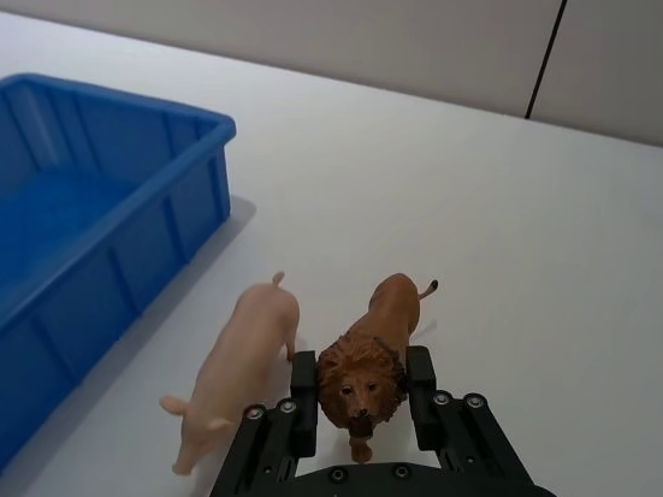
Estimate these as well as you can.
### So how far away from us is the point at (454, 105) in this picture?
469 millimetres.

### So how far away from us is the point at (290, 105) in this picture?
472 millimetres.

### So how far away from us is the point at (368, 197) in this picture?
365 millimetres.

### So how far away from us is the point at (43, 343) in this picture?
209 millimetres.

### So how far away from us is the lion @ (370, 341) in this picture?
167 millimetres.

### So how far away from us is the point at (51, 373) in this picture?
219 millimetres.

